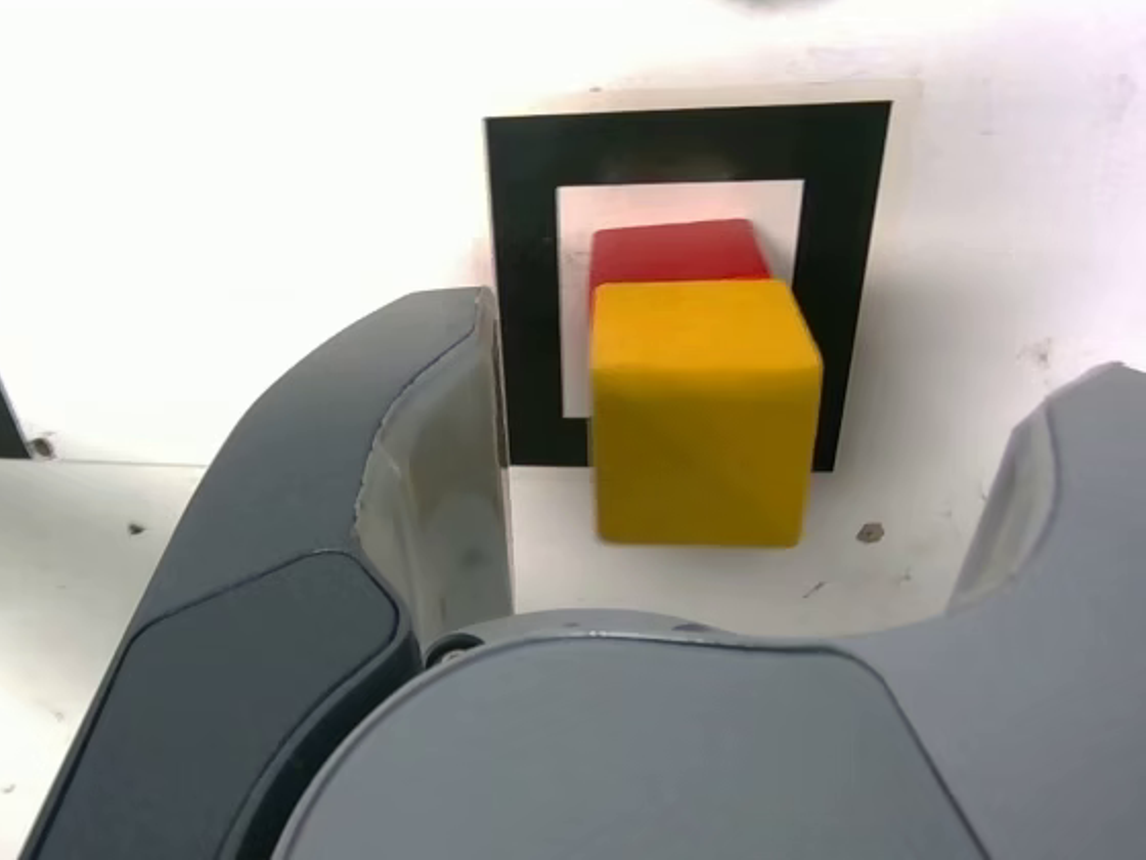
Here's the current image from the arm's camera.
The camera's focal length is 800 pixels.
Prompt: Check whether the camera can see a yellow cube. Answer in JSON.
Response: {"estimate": true}

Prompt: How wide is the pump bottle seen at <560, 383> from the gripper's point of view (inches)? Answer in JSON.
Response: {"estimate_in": null}

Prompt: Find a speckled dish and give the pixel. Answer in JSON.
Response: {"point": null}

